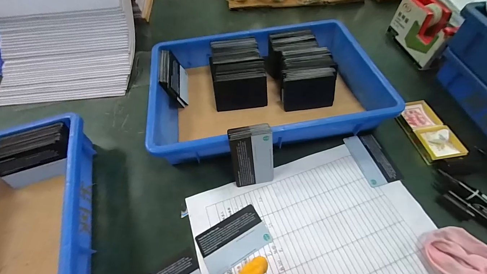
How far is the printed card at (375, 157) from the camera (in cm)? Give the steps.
Endpoints: (355, 136), (385, 183)
True span ~ 8.5 cm
Span in pixels = sqrt((385 - 355)**2 + (183 - 136)**2) = 56 px
Focal length ~ 230 px
Depth = focal length * true span / span in pixels = 230 * 8.5 / 56 = 34.9 cm
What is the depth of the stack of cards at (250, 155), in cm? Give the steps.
Endpoints: (248, 126), (258, 183)
True span ~ 7.9 cm
Span in pixels = sqrt((258 - 248)**2 + (183 - 126)**2) = 58 px
Depth = focal length * true span / span in pixels = 230 * 7.9 / 58 = 31.3 cm
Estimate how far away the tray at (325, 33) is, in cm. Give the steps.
Endpoints: (145, 144), (403, 100)
True span ~ 45.7 cm
Span in pixels = sqrt((403 - 145)**2 + (144 - 100)**2) = 262 px
Depth = focal length * true span / span in pixels = 230 * 45.7 / 262 = 40.1 cm
